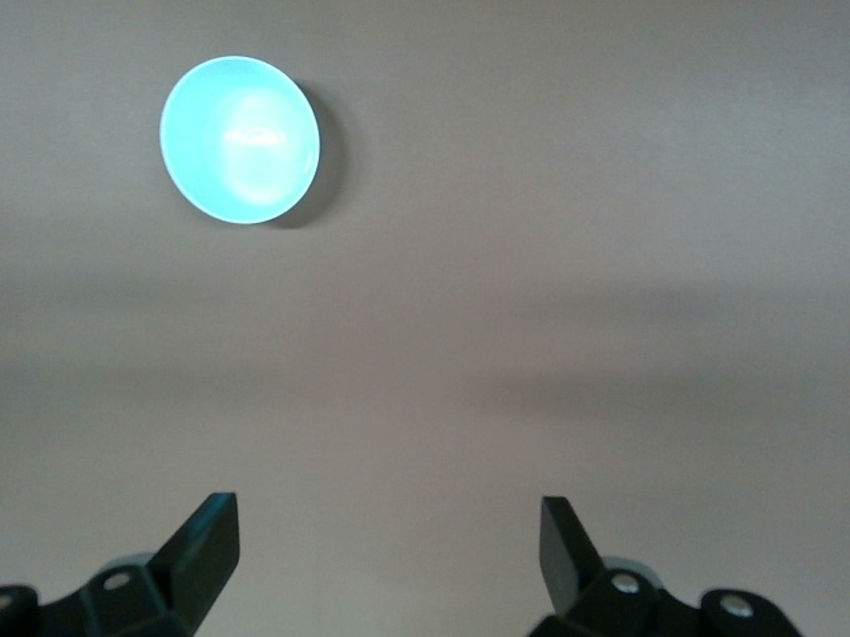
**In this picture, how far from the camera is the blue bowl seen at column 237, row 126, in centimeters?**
42 centimeters

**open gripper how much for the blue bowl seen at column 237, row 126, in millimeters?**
117 millimeters

